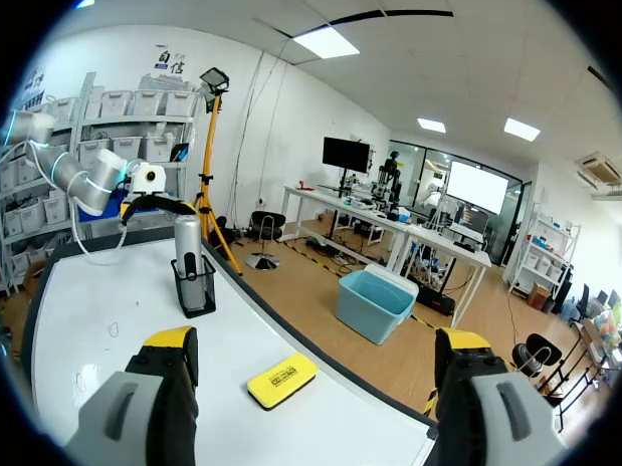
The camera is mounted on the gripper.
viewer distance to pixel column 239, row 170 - 8.6 ft
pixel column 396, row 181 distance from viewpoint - 11.9 ft
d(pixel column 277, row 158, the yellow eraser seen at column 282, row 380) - 10.2 ft
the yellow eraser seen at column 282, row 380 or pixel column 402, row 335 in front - the yellow eraser seen at column 282, row 380
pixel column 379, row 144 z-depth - 16.5 ft
